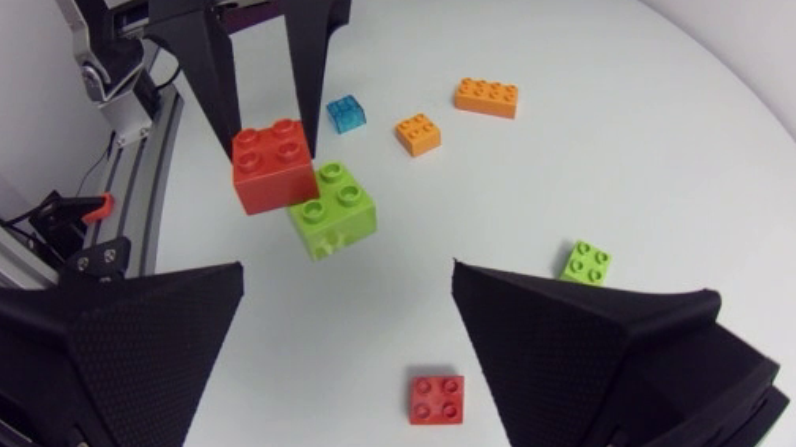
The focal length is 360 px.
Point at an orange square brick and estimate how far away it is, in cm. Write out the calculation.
Pixel: (416, 133)
Edges: (399, 142), (437, 126)
Size in pixels = √((437 − 399)² + (142 − 126)²) = 41 px
Actual size ≈ 3.8 cm
Distance from the camera = focal length × actual size / size in pixels = 360 × 3.8 / 41 = 33.4 cm
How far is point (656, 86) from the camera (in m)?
0.329
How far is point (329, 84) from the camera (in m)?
0.438
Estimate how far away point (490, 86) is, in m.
0.349
